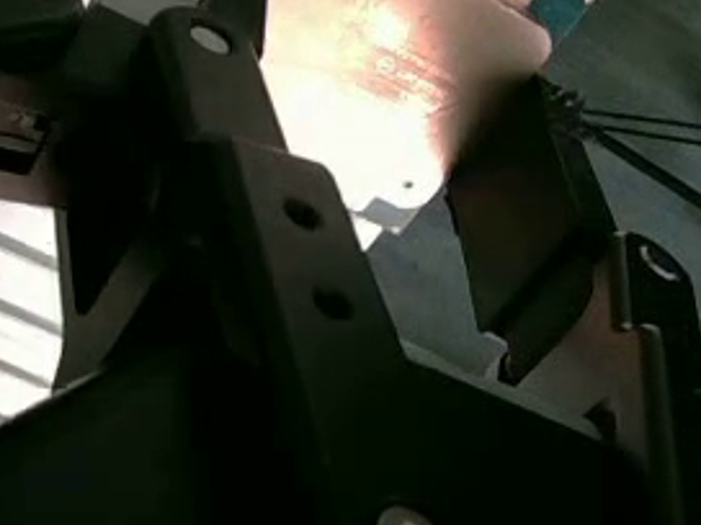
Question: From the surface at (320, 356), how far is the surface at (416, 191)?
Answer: 90 millimetres

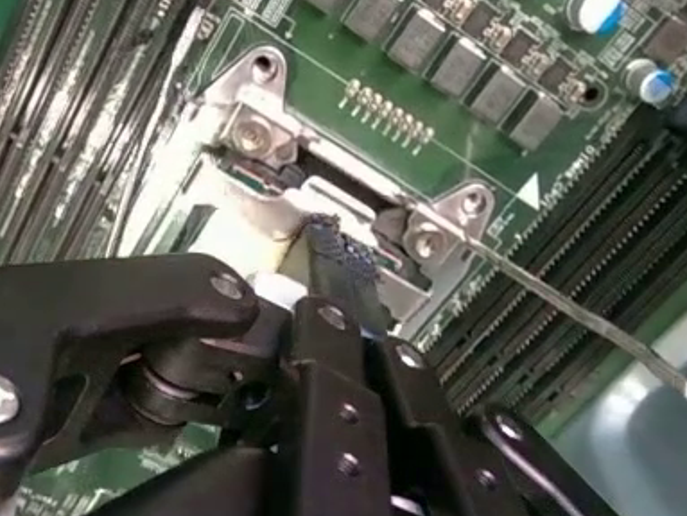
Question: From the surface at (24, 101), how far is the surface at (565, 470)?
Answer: 129 millimetres

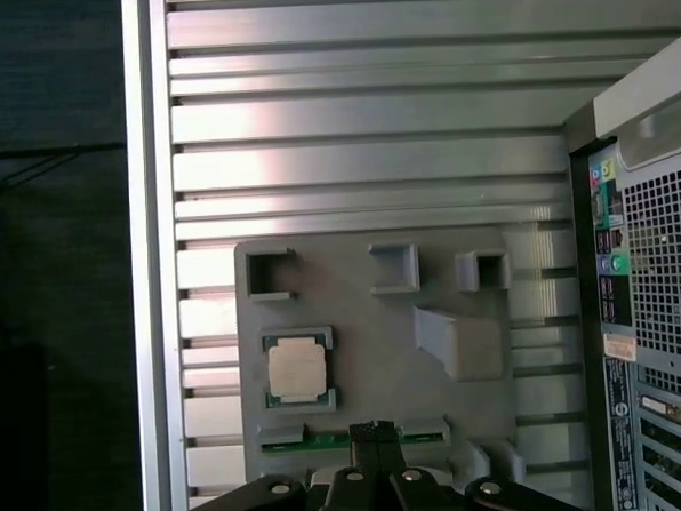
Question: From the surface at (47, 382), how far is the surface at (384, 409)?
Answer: 1184 millimetres

